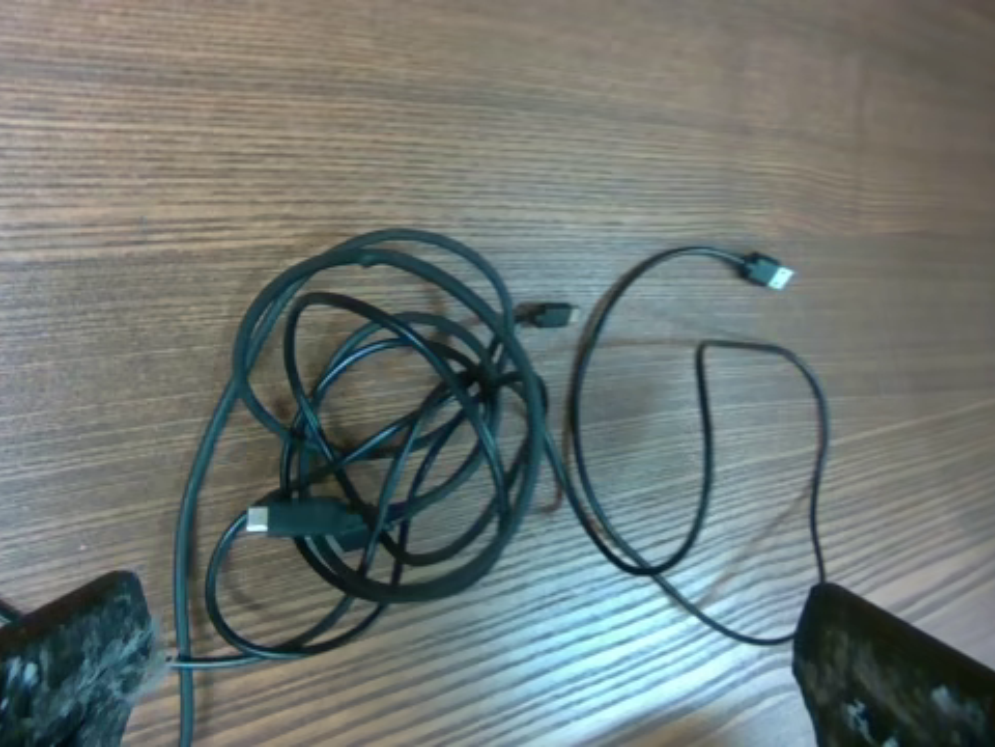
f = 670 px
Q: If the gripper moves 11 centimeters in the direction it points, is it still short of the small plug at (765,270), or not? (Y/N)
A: Y.
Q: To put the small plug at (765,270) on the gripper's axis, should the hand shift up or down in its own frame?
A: Down.
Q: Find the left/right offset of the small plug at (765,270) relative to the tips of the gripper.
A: 14.5 centimeters right.
